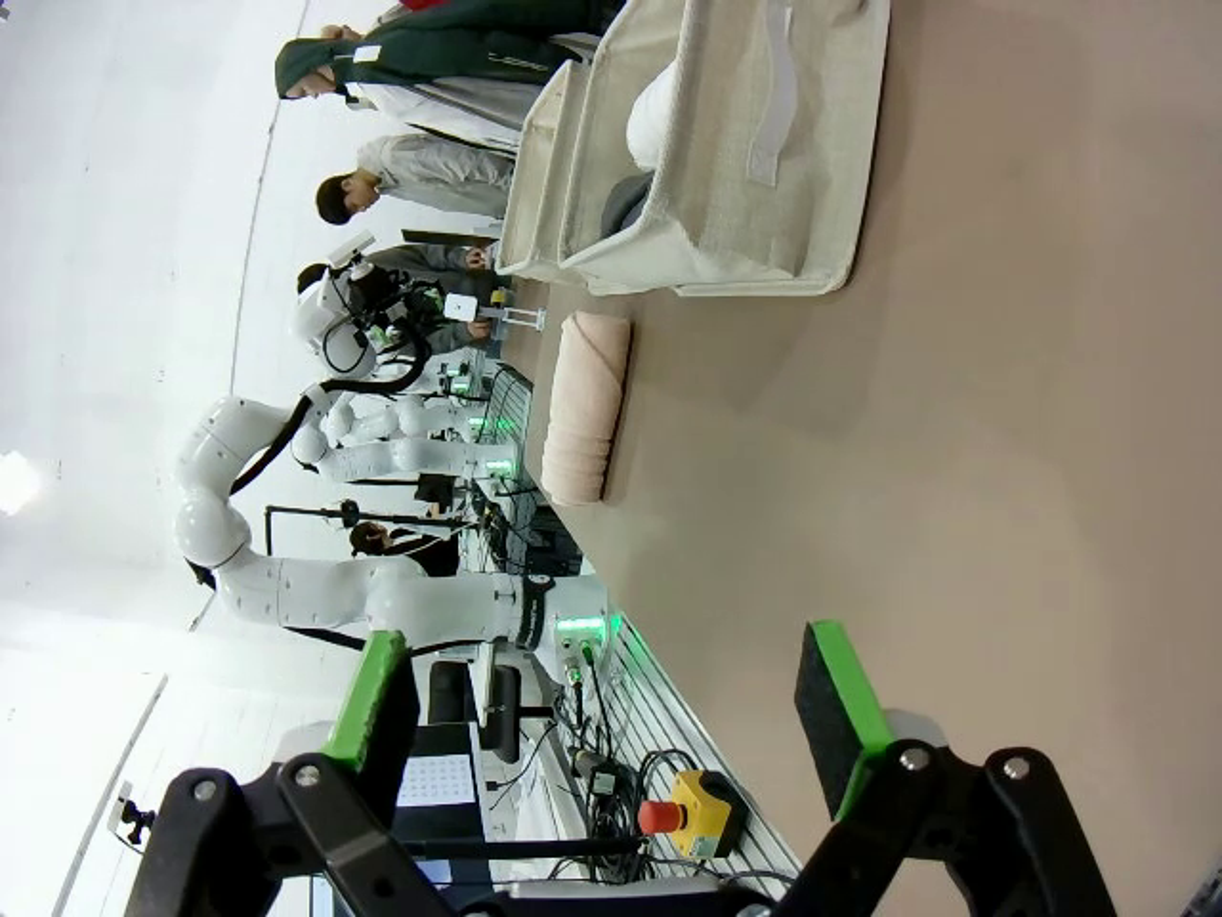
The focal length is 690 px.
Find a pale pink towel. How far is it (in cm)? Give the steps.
Position in the image: (592, 363)
Edge pixels: (570, 504), (598, 315)
Span in the image = √((598 − 570)² + (504 − 315)²) = 191 px
Actual span ≈ 21.1 cm
Depth = focal length × actual span / span in the image = 690 × 21.1 / 191 = 76.2 cm
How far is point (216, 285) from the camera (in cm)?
423.7
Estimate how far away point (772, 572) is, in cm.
43.3
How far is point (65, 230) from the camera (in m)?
3.63
